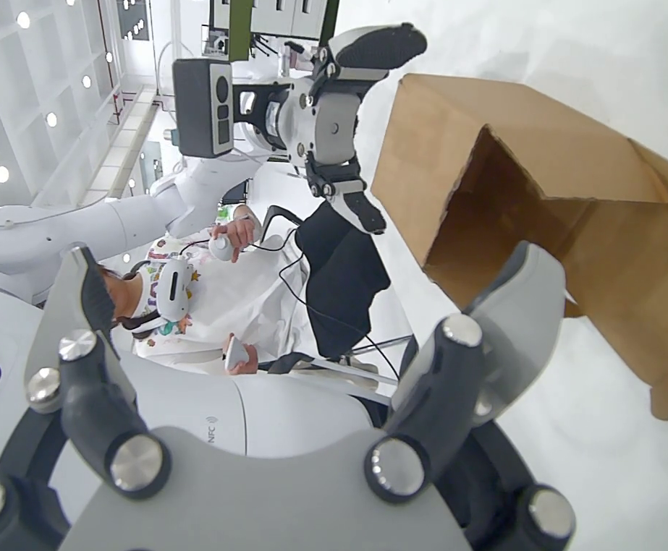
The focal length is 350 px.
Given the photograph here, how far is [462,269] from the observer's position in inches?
7.98

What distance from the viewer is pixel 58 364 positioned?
2.84 inches

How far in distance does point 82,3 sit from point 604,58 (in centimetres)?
754.4

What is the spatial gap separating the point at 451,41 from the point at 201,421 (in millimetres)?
450

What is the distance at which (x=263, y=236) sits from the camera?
1044mm

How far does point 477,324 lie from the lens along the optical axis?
8.6 centimetres

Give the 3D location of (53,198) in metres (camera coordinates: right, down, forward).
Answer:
(-4.311, -1.135, 4.525)

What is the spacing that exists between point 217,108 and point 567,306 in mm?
241

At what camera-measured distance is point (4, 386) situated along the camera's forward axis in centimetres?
26.8

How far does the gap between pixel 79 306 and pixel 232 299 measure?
0.84 metres

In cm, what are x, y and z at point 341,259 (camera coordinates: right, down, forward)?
(1.2, -3.5, 73.4)

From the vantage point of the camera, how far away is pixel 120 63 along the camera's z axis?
5348 millimetres

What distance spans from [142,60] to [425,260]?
7461 millimetres

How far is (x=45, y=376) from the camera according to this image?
0.232 ft

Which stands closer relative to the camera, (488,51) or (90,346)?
(90,346)

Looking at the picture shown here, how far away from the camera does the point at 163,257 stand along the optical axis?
2.944ft

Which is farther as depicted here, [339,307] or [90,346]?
[339,307]

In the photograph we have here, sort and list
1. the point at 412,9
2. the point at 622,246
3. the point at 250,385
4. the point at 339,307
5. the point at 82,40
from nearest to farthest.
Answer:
the point at 622,246 → the point at 412,9 → the point at 250,385 → the point at 339,307 → the point at 82,40

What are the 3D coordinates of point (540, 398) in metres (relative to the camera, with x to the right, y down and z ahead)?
(0.124, 0.074, 0.231)

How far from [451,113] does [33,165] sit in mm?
6133

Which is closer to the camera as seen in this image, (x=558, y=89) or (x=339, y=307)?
(x=558, y=89)

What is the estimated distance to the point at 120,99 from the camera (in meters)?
5.55

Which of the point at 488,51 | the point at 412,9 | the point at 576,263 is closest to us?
the point at 576,263
